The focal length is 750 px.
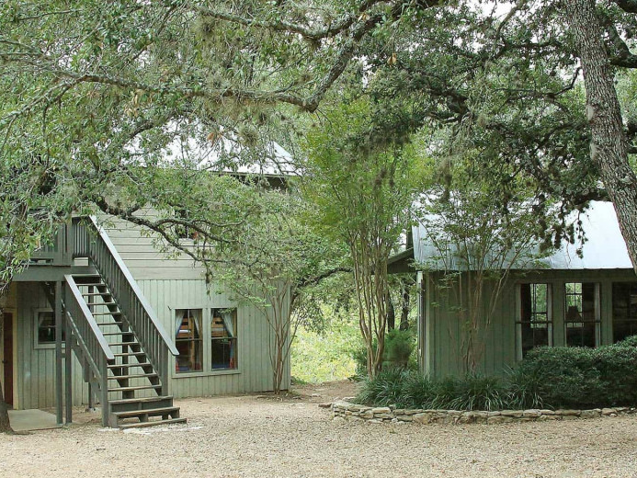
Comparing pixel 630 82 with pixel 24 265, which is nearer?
pixel 24 265

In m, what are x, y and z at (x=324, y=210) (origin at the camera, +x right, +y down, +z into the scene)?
(0.10, -0.51, 13.07)

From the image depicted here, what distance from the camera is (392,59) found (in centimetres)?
776

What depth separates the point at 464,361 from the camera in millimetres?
13081

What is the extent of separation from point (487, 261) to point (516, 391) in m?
2.29

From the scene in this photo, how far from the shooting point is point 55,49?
26.3 feet

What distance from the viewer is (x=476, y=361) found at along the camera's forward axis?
42.6 ft

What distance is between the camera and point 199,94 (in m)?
7.17

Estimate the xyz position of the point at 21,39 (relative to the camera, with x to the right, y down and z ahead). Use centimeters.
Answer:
(-295, -199, 742)

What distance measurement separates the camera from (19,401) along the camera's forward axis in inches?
586

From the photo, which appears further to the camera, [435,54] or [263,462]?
[435,54]

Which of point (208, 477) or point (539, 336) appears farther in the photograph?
point (539, 336)

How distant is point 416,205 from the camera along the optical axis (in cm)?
1410

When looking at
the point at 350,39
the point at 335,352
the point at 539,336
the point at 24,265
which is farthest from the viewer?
the point at 335,352

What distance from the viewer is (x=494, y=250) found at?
1296cm

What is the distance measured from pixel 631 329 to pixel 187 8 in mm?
10548

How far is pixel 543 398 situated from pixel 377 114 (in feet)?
18.1

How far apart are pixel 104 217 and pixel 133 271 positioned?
4.37ft

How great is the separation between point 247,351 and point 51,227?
9.20 meters

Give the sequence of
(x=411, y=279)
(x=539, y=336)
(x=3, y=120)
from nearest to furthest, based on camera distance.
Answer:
(x=3, y=120)
(x=539, y=336)
(x=411, y=279)

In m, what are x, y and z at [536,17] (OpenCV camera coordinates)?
(2.99, -3.05, 10.25)

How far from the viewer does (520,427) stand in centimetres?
1108

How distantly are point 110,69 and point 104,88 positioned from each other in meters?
0.23
